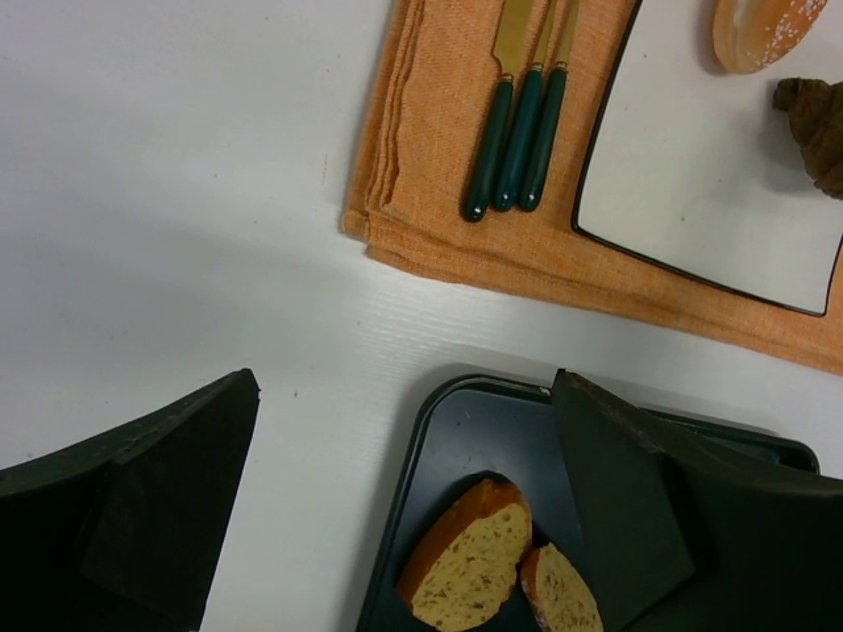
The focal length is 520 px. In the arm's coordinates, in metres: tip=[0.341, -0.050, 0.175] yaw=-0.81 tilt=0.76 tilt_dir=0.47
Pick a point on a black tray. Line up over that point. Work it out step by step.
Black tray: pixel (481, 424)
Going straight down, the gripper lands at: (342, 307)
Offset right in the image ≈ 0.089 m
Offset up in the image ≈ -0.083 m
Image right, in the arm's axes = (cos(yaw), sin(yaw)) = (cos(-0.81), sin(-0.81)) = (0.689, -0.724)
Image up, in the arm's axes = (-sin(yaw), cos(yaw)) = (0.724, 0.689)
Move = offset right · image right + offset up · image up = 0.089 · (0.689, -0.724) + (-0.083) · (0.724, 0.689) = (0.001, -0.122) m
Target = tip + move = (0.341, -0.050) + (0.001, -0.122) = (0.342, -0.172) m
Length of the move = √(0.001² + (-0.122)²) = 0.122 m
Lined up before the move (within 0.02 m)? 0.122 ≥ 0.02, so no
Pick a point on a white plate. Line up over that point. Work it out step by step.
White plate: pixel (694, 184)
Going straight down, the gripper lands at: (342, 307)
Offset right in the image ≈ 0.227 m
Offset up in the image ≈ 0.073 m
Image right, in the arm's axes = (cos(yaw), sin(yaw)) = (cos(-0.81), sin(-0.81)) = (0.689, -0.724)
Image up, in the arm's axes = (-sin(yaw), cos(yaw)) = (0.724, 0.689)
Move = offset right · image right + offset up · image up = 0.227 · (0.689, -0.724) + 0.073 · (0.724, 0.689) = (0.209, -0.114) m
Target = tip + move = (0.341, -0.050) + (0.209, -0.114) = (0.550, -0.164) m
Length of the move = √(0.209² + (-0.114)²) = 0.238 m
Lined up before the move (within 0.02 m)? 0.238 ≥ 0.02, so no
